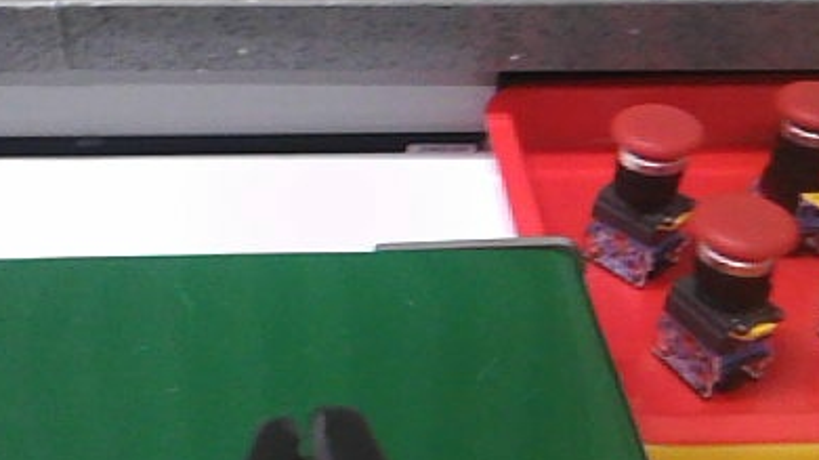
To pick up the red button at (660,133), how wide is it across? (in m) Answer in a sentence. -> The real width of the red button at (660,133) is roughly 0.037 m.
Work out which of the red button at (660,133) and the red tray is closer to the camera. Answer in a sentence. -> Between the red button at (660,133) and the red tray, the one more in the foreground is the red button.
